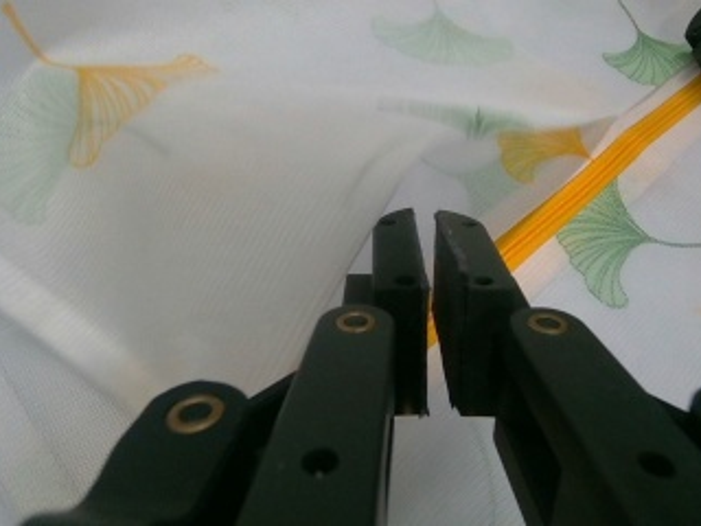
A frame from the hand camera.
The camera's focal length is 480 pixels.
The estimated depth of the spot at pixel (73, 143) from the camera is 0.161 m.
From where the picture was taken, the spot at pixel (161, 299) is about 0.140 m away.
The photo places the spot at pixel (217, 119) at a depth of 0.164 m.
